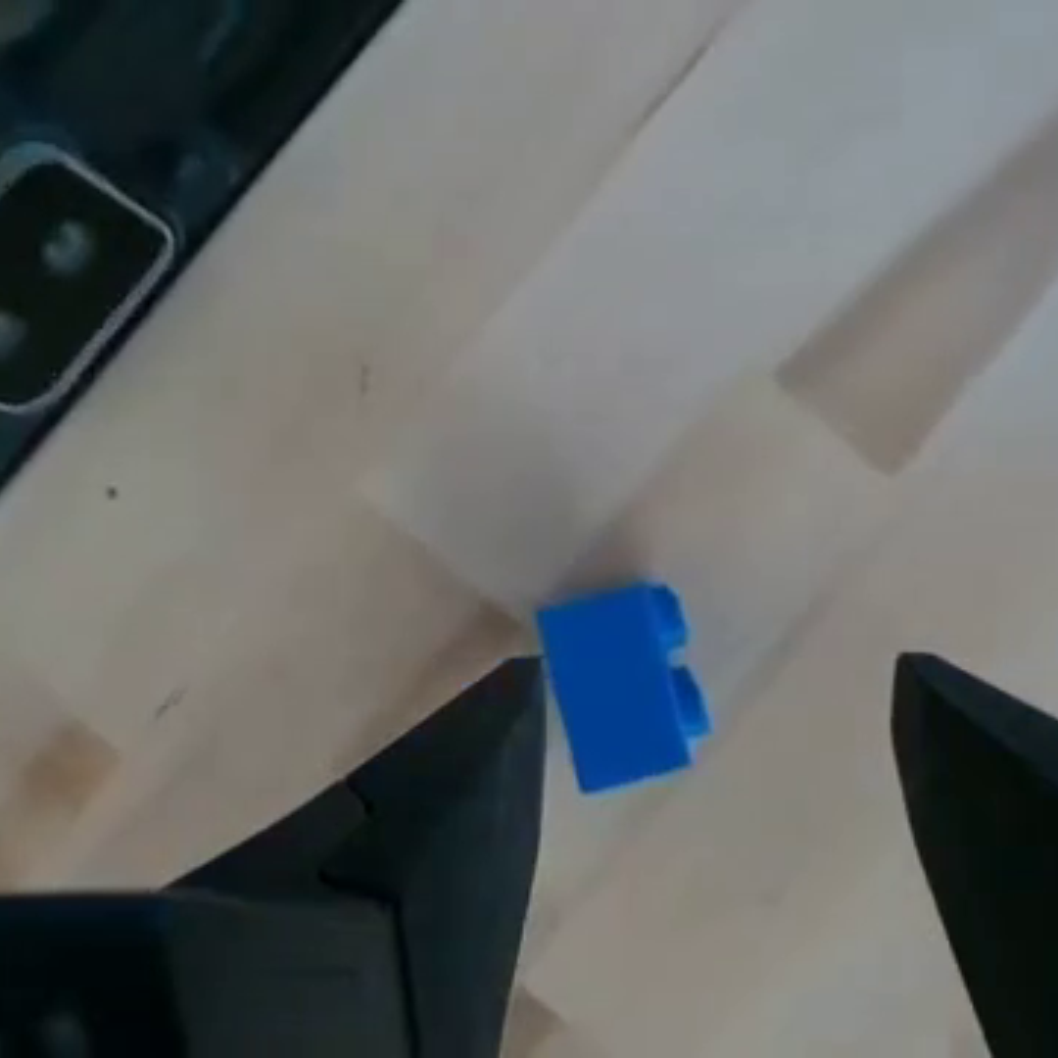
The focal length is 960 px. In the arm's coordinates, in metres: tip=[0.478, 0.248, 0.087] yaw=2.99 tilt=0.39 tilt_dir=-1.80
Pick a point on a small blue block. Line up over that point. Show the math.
Small blue block: pixel (630, 700)
Where the gripper would land: (685, 650)
Gap right in the image: about -0.009 m
Gap up in the image: about -0.007 m
Image right, in the arm's axes = (cos(yaw), sin(yaw)) = (cos(2.99), sin(2.99)) = (-0.989, 0.151)
Image up, in the arm's axes = (-sin(yaw), cos(yaw)) = (-0.151, -0.989)
Move = gap right * image right + gap up * image up = -0.009 * (-0.989, 0.151) + (-0.007) * (-0.151, -0.989) = (0.010, 0.006) m
Goal = tip + move = (0.478, 0.248) + (0.010, 0.006) = (0.488, 0.254) m
Length of the move = sqrt(0.010^2 + 0.006^2) = 0.012 m
Lined up before moving (within 0.02 m)? 0.012 < 0.02, so yes
